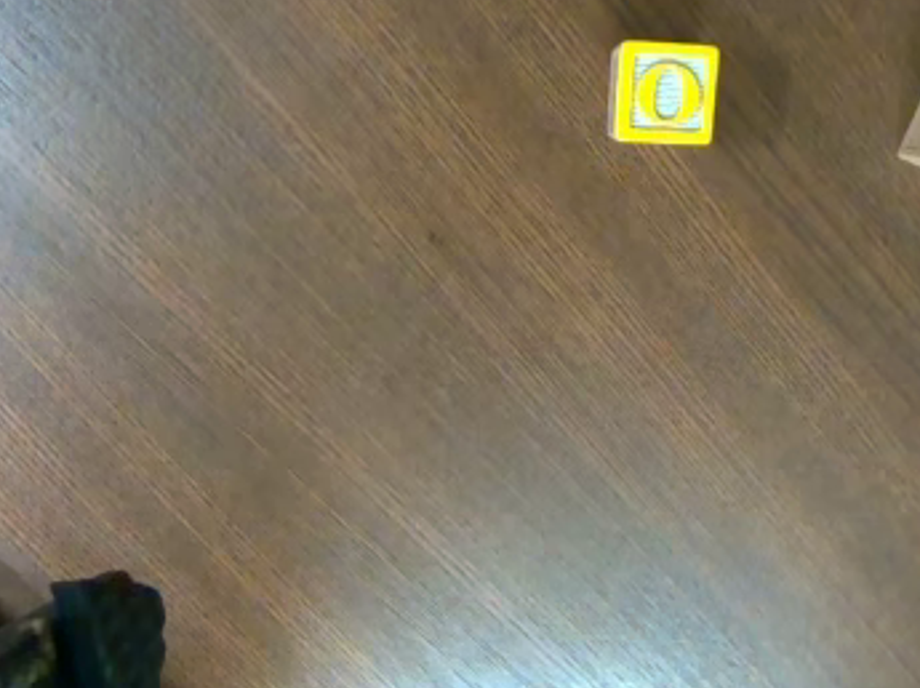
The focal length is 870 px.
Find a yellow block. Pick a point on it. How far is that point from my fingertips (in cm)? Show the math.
Where the fingertips would meet: at (578, 619), depth: about 9.5 cm
Yellow block: at (660, 70), depth: about 26.6 cm
Forward = object depth - fingertip depth = 26.6 - 9.5 = 17.1 cm
Right of the fingertips: about 2.3 cm
Down from the fingertips: about -10.8 cm
Distance = sqrt(forward^2 + right^2 + down^2) = sqrt(17.1^2 + 2.3^2 + (-10.8)^2) = 20.4 cm
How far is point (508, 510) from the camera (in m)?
0.329
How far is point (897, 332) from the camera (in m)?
0.322
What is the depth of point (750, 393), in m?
0.324
